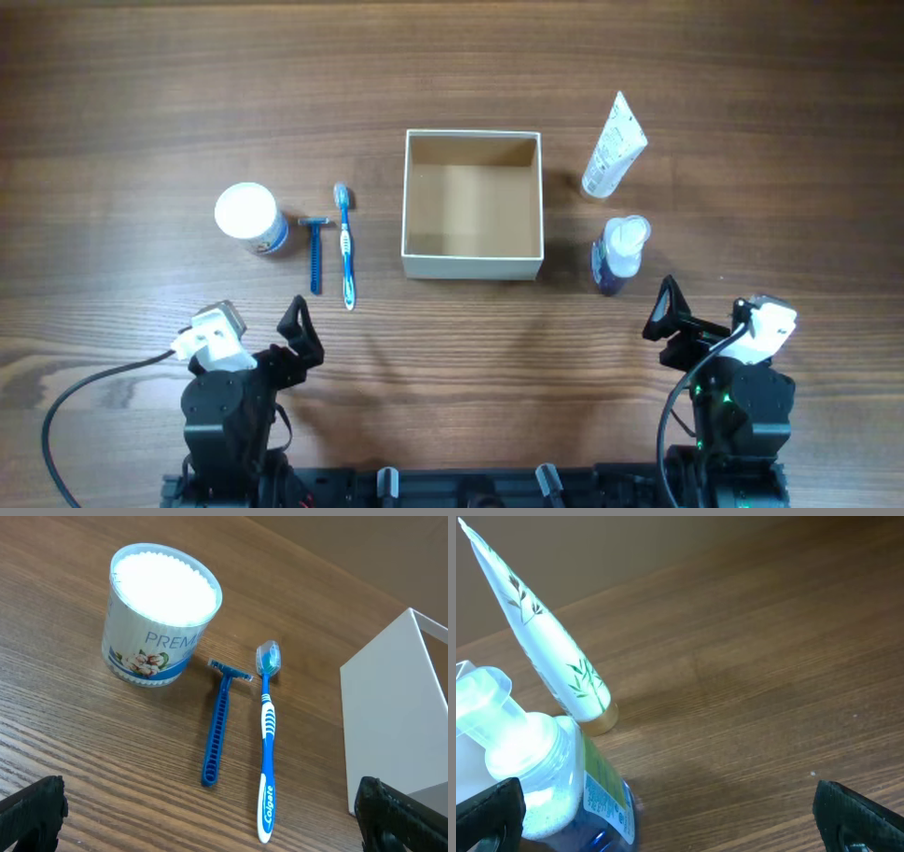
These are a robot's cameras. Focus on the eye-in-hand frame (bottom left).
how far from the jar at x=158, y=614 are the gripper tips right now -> 13.4 centimetres
